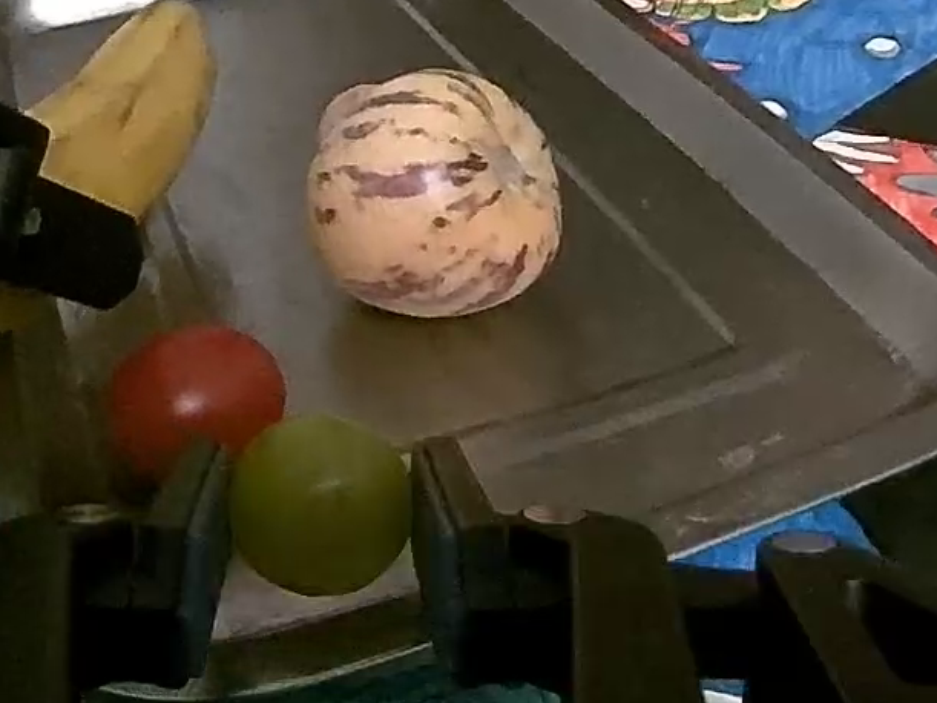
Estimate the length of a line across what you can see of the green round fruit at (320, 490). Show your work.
True size ~ 2.2 cm
Endpoints: (320, 415), (320, 597)
Size in pixels = 597 - 415 = 182 px
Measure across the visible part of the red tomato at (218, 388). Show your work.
True size ~ 3.2 cm
Endpoints: (107, 417), (281, 372)
Size in pixels = sqrt((281 - 107)**2 + (417 - 372)**2) = 180 px
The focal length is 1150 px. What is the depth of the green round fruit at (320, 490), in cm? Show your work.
Distance = focal length * true size / size in pixels = 1150 * 2.2 / 182 = 13.9 cm
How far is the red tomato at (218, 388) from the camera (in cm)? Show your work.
Distance = focal length * true size / size in pixels = 1150 * 3.2 / 180 = 20.4 cm
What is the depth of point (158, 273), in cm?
26.3
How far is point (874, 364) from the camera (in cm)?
21.9
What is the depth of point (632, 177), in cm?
28.6
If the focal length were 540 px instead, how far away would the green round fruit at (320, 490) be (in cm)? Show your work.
Distance = focal length * true size / size in pixels = 540 * 2.2 / 182 = 6.5 cm
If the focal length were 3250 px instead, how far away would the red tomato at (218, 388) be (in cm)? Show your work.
Distance = focal length * true size / size in pixels = 3250 * 3.2 / 180 = 57.8 cm
